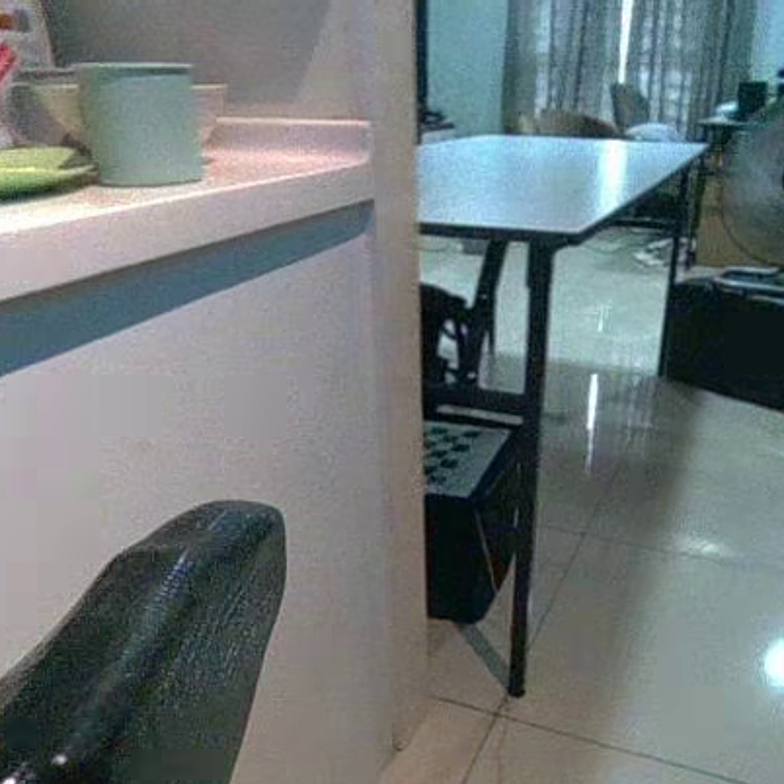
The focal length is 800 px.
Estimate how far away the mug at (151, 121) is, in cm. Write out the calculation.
Real size ≈ 7.8 cm
Edges: (82, 129), (197, 116)
Size in the image = sqrt((197 - 82)^2 + (129 - 116)^2) = 116 px
Distance = focal length * real size / size in the image = 800 * 7.8 / 116 = 53.8 cm
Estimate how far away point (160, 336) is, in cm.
54.3
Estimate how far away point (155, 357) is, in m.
0.540
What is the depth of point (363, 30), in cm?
71.8
